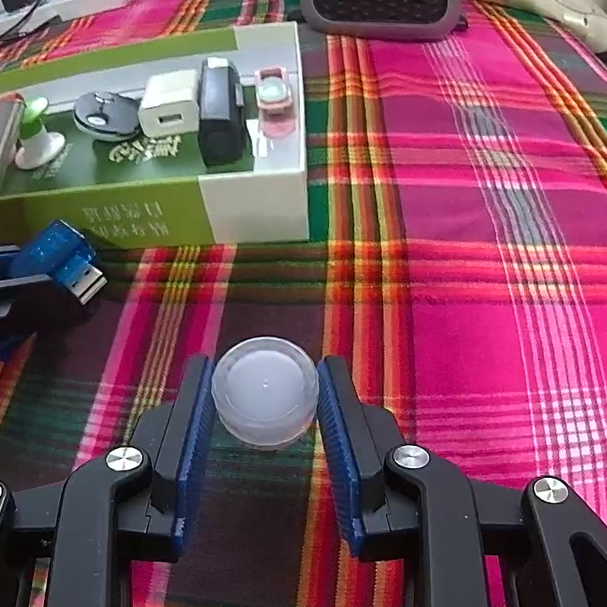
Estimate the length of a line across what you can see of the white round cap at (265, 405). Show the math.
Actual size ≈ 2.9 cm
Edge pixels: (265, 336), (265, 448)
Apparent size = 448 − 336 = 112 px
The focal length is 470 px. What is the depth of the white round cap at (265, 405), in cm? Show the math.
Distance = focal length × actual size ÷ apparent size = 470 × 2.9 ÷ 112 = 12.2 cm
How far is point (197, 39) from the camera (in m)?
0.259
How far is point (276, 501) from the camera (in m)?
0.119
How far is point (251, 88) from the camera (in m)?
0.268
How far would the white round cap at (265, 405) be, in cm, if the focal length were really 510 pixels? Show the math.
Distance = focal length × actual size ÷ apparent size = 510 × 2.9 ÷ 112 = 13.2 cm
